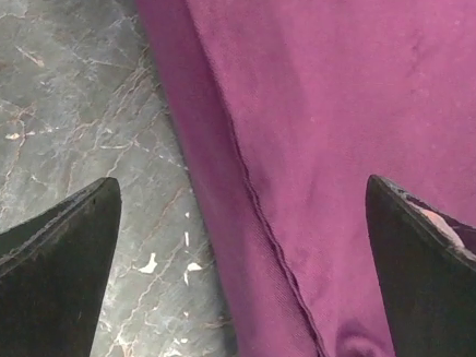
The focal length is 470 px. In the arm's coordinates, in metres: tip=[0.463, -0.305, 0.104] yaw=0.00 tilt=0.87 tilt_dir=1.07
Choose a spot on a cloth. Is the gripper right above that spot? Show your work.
Cloth: pixel (401, 12)
Spot straight below the gripper: (149, 141)
Offset right in the picture ≈ 0.113 m
Offset up in the picture ≈ 0.061 m
Picture right, in the arm's axes = (cos(yaw), sin(yaw)) = (cos(0.00), sin(0.00)) = (1.000, 0.000)
Picture up, in the arm's axes = (-sin(yaw), cos(yaw)) = (0.000, 1.000)
Move = offset right × picture right + offset up × picture up = 0.113 × (1.000, 0.000) + 0.061 × (0.000, 1.000) = (0.113, 0.061) m
Target = tip + move = (0.463, -0.305) + (0.113, 0.061) = (0.576, -0.244) m
Distance to move = √(0.113² + 0.061²) = 0.128 m
Lined up (within 0.02 m)? 0.128 ≥ 0.02, so no
